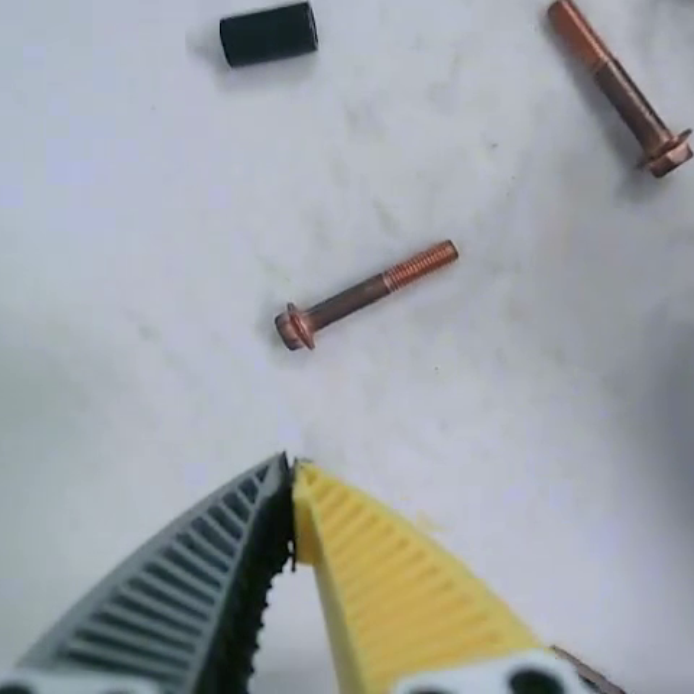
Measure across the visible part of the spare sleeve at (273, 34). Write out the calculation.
True size ≈ 3.4 cm
Opposite edges: (221, 45), (316, 26)
Size in pixels = √((316 − 221)² + (45 − 26)²) = 97 px
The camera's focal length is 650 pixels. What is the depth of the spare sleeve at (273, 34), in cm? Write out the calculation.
Distance from the camera = focal length × true size ÷ size in pixels = 650 × 3.4 ÷ 97 = 22.8 cm
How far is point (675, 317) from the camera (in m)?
0.239
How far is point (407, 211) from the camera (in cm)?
24.4
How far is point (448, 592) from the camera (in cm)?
8.8
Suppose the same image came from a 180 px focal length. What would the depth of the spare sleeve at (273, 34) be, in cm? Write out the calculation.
Distance from the camera = focal length × true size ÷ size in pixels = 180 × 3.4 ÷ 97 = 6.3 cm
